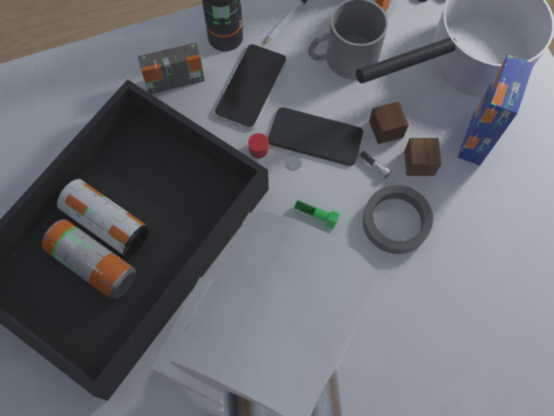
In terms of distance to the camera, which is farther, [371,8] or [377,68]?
[371,8]

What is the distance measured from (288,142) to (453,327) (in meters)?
0.369

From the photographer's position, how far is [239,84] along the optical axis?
1.050 m

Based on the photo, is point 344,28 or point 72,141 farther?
point 344,28

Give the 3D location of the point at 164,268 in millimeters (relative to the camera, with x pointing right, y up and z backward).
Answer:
(-164, -88, -945)

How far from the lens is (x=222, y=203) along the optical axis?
982mm

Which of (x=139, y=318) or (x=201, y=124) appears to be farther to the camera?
(x=201, y=124)

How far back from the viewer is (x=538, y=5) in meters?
1.022

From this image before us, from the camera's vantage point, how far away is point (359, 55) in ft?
3.286

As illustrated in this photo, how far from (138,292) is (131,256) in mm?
55

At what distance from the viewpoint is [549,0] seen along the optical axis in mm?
2200

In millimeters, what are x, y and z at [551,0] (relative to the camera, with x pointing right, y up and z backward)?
(935, 705, -2200)

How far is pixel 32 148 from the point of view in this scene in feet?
3.332

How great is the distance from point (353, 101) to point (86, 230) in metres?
0.466

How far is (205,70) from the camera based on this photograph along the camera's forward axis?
1.069 metres

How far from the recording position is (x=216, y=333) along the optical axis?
0.393m

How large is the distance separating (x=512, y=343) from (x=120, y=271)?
556mm
